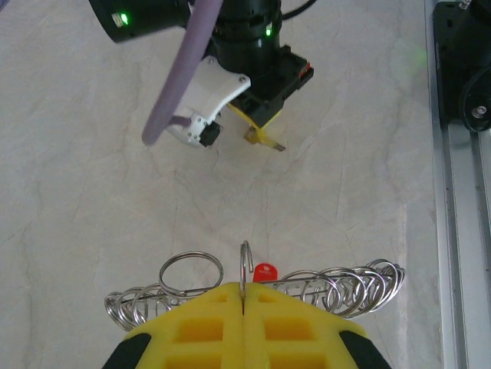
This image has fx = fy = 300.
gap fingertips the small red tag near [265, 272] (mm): 197
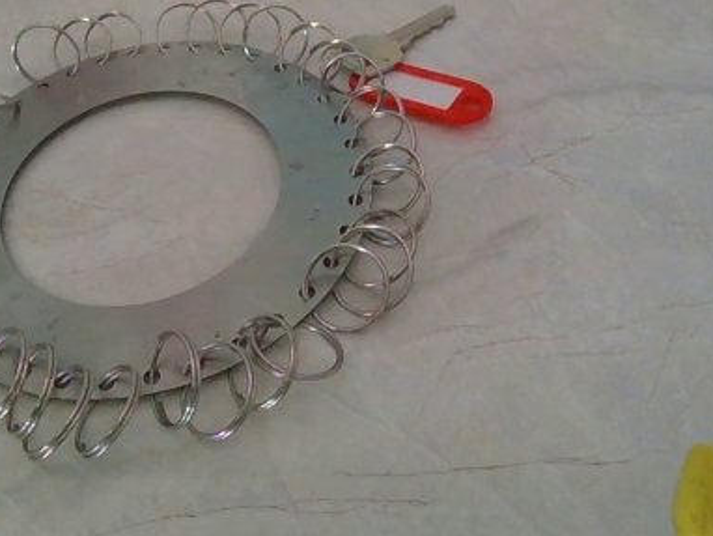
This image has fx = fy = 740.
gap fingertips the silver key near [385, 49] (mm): 194
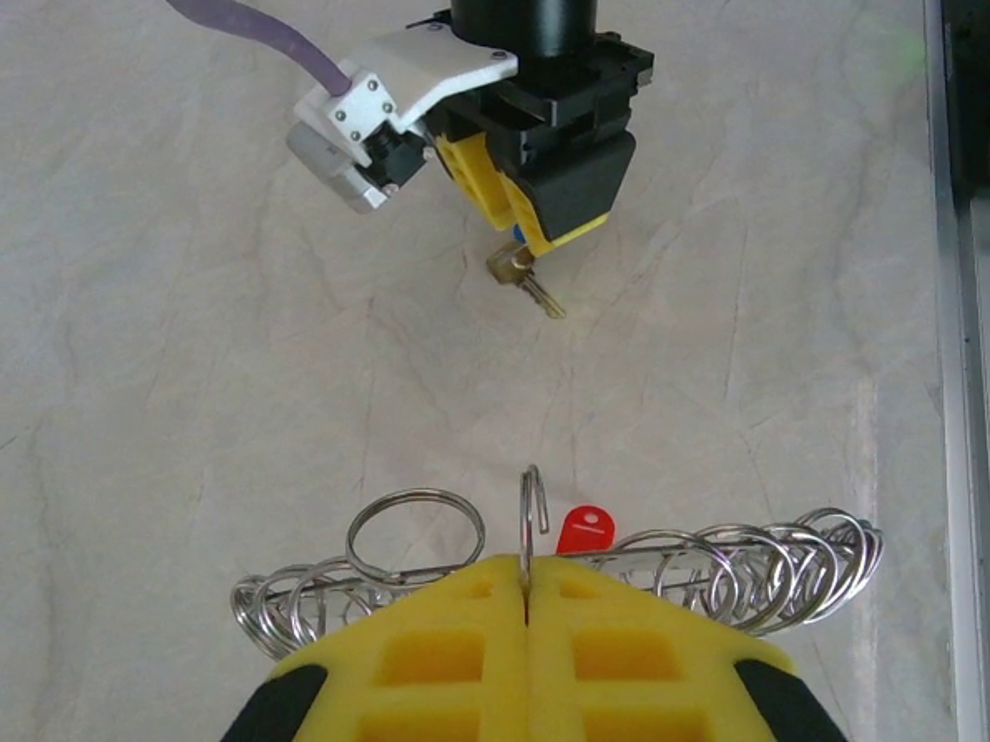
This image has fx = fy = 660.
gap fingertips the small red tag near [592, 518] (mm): 197
